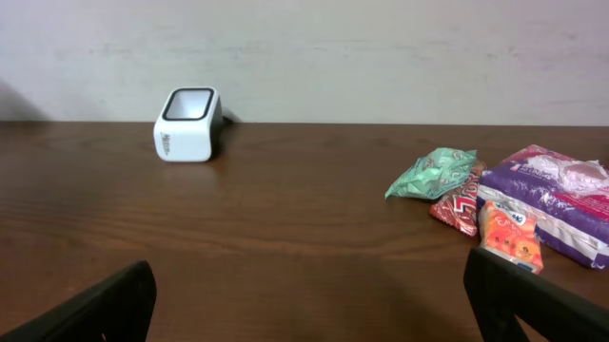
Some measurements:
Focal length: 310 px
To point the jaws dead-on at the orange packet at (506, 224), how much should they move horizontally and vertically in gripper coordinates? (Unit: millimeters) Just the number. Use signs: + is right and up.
+201, -104
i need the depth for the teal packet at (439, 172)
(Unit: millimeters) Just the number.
372
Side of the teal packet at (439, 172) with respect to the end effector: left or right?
right
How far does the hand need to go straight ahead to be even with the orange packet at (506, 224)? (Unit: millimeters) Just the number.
182
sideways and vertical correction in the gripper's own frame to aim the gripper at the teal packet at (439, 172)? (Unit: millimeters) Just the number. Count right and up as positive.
+164, -86
